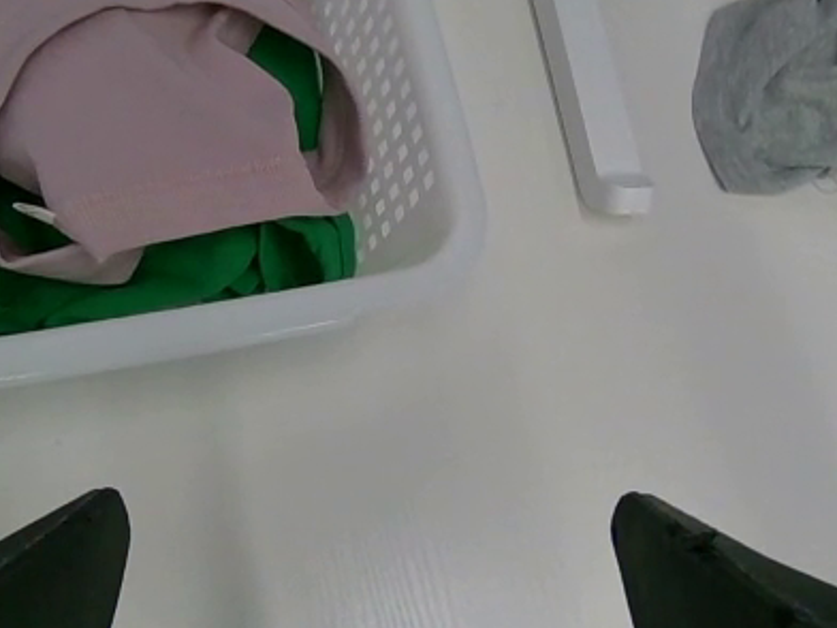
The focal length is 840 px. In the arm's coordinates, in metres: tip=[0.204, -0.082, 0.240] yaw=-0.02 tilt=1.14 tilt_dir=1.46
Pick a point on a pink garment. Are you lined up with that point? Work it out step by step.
Pink garment: at (73, 22)
Going straight down, the gripper lands at: (279, 582)
Offset right in the image ≈ -0.094 m
Offset up in the image ≈ 0.197 m
Image right, in the arm's axes = (cos(yaw), sin(yaw)) = (cos(-0.02), sin(-0.02)) = (1.000, -0.020)
Image up, in the arm's axes = (-sin(yaw), cos(yaw)) = (0.020, 1.000)
Move = offset right × image right + offset up × image up = -0.094 × (1.000, -0.020) + 0.197 × (0.020, 1.000) = (-0.090, 0.199) m
Target = tip + move = (0.204, -0.082) + (-0.090, 0.199) = (0.114, 0.117) m
Length of the move = √((-0.090)² + 0.199²) = 0.218 m
Lined up (within 0.02 m)? 0.218 ≥ 0.02, so no
